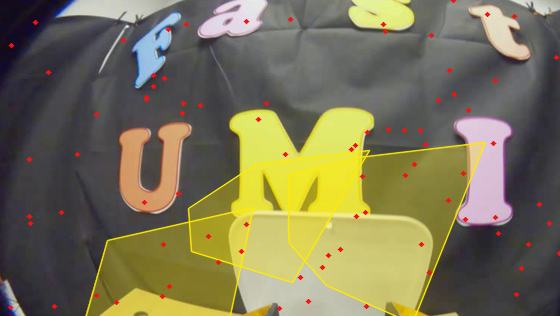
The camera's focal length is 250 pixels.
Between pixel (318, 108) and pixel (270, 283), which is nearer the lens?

pixel (270, 283)

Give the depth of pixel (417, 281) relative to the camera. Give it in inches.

about 6.6 inches

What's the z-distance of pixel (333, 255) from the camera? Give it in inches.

about 7.3 inches

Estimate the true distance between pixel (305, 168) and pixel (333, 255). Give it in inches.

about 14.6 inches

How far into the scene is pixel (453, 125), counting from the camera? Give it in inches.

about 18.3 inches

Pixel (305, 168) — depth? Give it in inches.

about 21.7 inches

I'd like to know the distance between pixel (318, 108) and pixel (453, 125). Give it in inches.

about 12.9 inches

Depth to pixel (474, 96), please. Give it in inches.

about 17.7 inches

